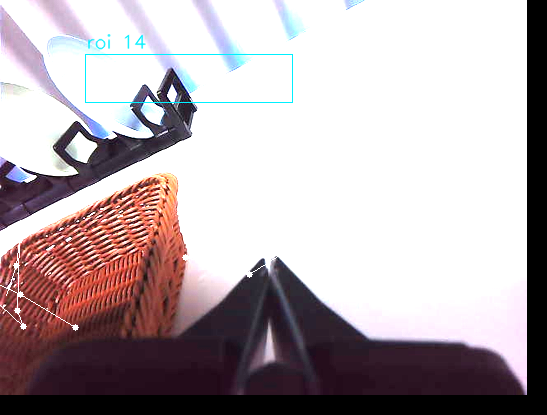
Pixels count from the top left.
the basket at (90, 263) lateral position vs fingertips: 7.0 inches left
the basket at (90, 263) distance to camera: 14.6 inches
